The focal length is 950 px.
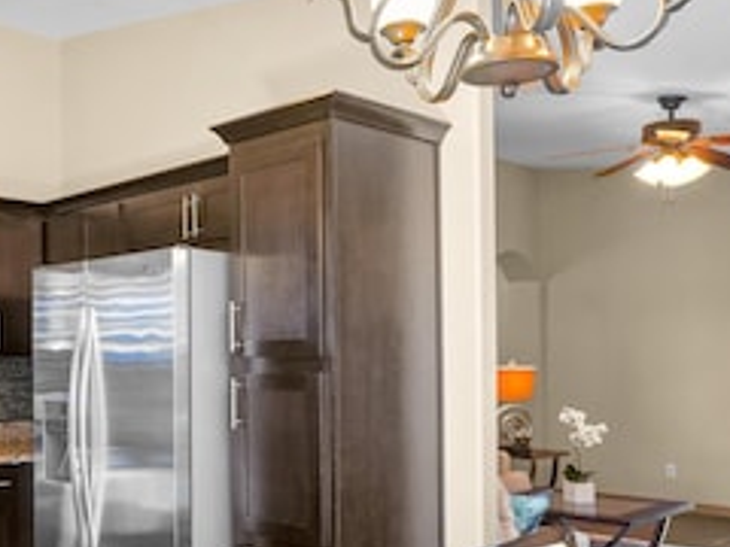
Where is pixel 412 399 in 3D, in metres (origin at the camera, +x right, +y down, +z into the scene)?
(0.15, 0.46, 3.55)

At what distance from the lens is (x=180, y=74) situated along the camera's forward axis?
14.9 feet

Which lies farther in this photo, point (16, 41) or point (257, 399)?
point (16, 41)

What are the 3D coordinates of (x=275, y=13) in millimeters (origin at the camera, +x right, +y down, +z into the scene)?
(-409, -1121, 4212)

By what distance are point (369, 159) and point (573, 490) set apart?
323 cm

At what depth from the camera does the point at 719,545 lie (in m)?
7.33

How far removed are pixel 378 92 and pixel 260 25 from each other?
80cm

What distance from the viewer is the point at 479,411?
3.66 meters

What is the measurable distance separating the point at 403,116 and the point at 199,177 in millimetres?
940

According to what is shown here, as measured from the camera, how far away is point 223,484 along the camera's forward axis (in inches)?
134

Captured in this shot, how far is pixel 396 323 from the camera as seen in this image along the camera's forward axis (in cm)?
350

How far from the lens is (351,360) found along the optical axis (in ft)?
10.7

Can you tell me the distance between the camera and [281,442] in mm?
3290

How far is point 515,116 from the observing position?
6.59 meters

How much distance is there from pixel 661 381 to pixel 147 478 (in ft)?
20.2

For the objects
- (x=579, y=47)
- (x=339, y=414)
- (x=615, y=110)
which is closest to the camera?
(x=579, y=47)

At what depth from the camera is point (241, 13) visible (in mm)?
4329

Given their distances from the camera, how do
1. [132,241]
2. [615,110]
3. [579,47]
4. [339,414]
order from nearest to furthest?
[579,47]
[339,414]
[132,241]
[615,110]

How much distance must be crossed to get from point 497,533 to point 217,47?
2433 mm

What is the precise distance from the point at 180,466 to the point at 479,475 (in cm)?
110

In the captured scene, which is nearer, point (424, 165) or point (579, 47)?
point (579, 47)

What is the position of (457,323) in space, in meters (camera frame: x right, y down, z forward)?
(0.32, 0.19, 3.72)

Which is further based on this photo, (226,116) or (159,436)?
(226,116)
